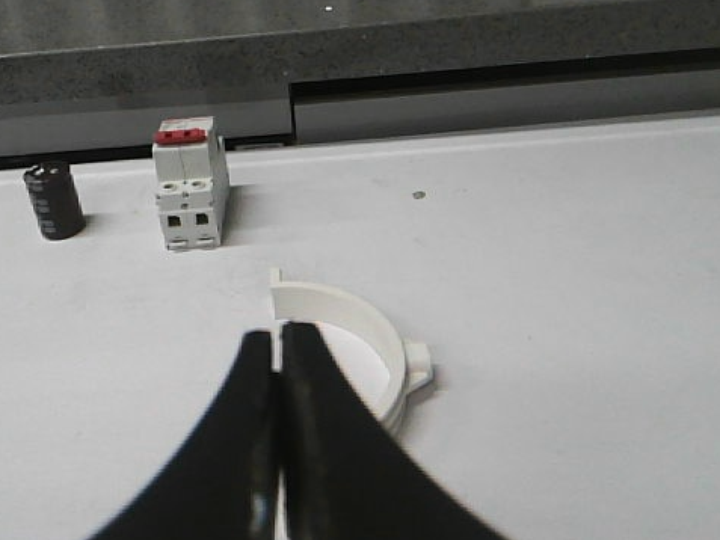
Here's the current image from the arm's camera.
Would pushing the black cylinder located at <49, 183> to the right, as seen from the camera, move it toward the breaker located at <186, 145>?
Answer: Yes.
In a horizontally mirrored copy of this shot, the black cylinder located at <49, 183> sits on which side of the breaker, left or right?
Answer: Right.
